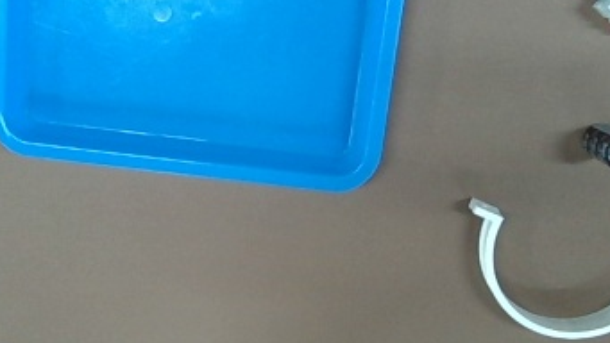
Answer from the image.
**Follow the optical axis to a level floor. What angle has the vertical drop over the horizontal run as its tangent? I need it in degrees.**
74

